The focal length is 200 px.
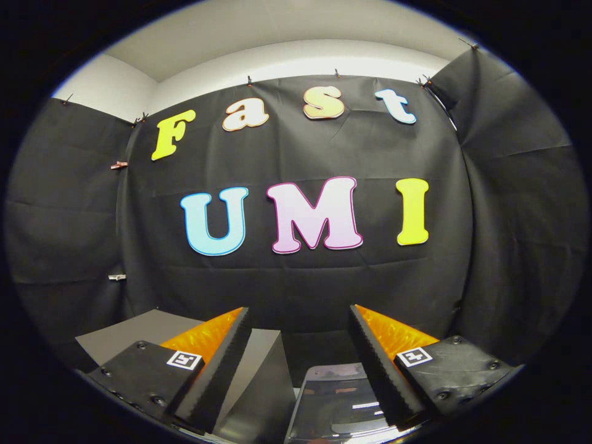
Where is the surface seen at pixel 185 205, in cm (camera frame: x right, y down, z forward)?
(-42.0, -7.5, 69.1)

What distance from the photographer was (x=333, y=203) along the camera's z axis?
2.070 feet

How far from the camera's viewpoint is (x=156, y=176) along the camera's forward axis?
2.352 feet

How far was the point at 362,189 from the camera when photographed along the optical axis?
630mm

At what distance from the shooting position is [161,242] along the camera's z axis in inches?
28.06

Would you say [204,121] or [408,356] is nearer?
[408,356]

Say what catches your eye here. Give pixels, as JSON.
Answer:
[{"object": "flat grey panel", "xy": [137, 332]}, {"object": "grey wedge-shaped slab", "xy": [261, 377]}, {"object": "small square marker", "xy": [183, 359]}, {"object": "glossy dark panel", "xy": [341, 400]}]

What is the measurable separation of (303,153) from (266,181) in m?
0.165

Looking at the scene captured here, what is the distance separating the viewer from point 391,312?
0.599 meters

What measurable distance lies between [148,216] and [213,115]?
56.9 cm

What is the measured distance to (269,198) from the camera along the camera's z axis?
2.162ft

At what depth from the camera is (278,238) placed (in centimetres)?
65.2

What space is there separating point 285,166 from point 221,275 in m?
0.493

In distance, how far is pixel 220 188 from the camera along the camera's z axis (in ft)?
2.228

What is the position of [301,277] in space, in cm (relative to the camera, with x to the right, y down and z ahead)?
(1.7, 20.6, 63.5)

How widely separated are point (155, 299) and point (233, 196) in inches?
28.95

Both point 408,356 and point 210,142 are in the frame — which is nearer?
point 408,356
